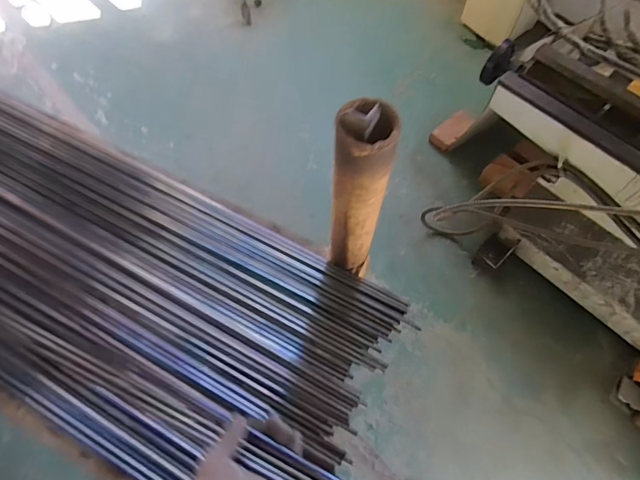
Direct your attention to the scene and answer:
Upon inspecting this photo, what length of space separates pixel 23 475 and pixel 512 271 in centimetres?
170.5

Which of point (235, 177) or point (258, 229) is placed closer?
point (258, 229)

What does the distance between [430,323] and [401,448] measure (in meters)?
0.413

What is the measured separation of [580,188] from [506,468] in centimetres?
92.0

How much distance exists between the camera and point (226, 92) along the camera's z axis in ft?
7.204

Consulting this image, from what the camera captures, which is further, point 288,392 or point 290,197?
point 290,197

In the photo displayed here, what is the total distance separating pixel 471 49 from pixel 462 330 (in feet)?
4.876

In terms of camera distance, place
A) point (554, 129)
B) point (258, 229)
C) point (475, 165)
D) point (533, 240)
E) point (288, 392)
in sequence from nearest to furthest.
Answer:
point (288, 392) < point (258, 229) < point (554, 129) < point (533, 240) < point (475, 165)

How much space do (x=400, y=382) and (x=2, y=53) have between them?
240.8cm

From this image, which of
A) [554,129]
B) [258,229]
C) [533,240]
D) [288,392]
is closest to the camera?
[288,392]

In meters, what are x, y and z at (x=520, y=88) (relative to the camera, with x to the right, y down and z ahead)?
(0.594, -0.450, 1.167)

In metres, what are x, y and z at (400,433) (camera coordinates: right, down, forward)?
(0.260, 0.622, 1.318)

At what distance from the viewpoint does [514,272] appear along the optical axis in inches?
58.52

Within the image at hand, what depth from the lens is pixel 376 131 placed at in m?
0.535

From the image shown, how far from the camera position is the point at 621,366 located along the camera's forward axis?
134.3cm

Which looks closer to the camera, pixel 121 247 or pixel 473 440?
pixel 121 247

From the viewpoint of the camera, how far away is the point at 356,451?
1.287 metres

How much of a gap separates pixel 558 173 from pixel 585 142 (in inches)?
4.58

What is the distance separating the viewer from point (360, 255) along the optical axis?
33.67 inches

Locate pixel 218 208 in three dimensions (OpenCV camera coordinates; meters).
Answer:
(-0.250, -0.080, 1.017)

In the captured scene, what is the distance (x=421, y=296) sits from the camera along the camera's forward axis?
149.2 centimetres

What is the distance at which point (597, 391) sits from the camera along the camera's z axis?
4.393 feet

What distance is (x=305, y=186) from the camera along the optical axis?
1.910m
